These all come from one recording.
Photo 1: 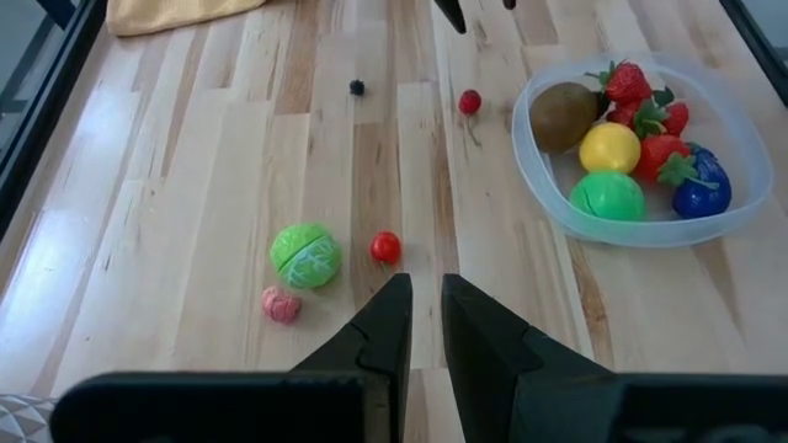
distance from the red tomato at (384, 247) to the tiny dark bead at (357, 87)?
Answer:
Approximately 18.1 centimeters.
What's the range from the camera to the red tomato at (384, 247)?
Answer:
Close to 30.1 centimeters.
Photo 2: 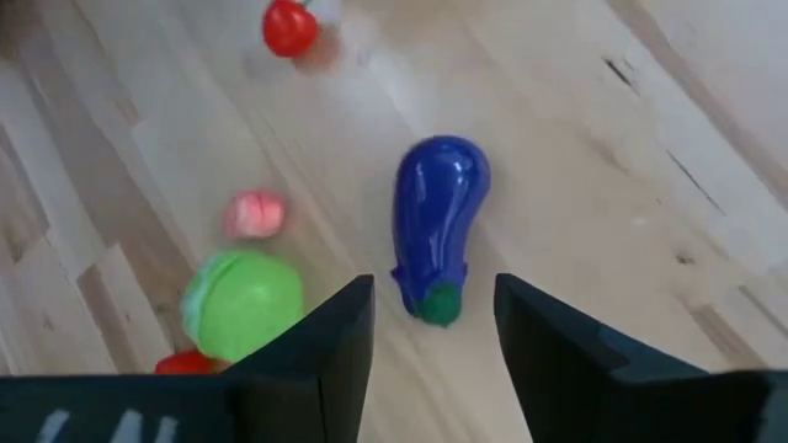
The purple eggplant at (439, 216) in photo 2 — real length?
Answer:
Probably 7.0 centimeters.
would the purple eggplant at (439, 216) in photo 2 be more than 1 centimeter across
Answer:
Yes.
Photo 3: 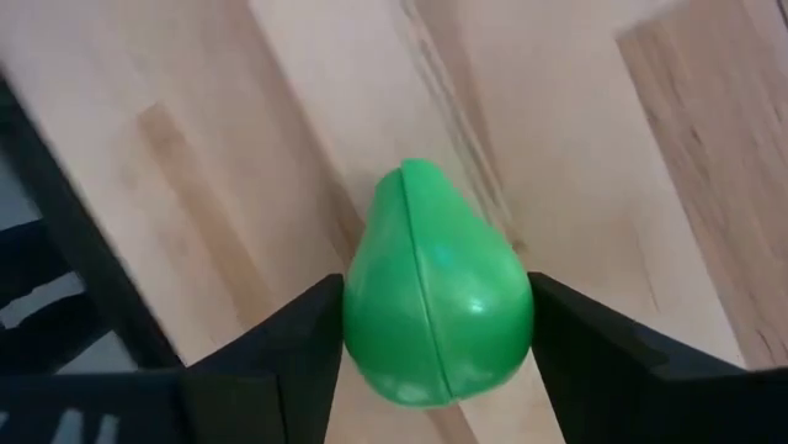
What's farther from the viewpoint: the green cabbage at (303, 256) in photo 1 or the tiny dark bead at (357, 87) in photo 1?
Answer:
I'd go with the tiny dark bead.
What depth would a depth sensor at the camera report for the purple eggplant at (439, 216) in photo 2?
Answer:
The purple eggplant at (439, 216) in photo 2 sits about 14.7 centimeters away.
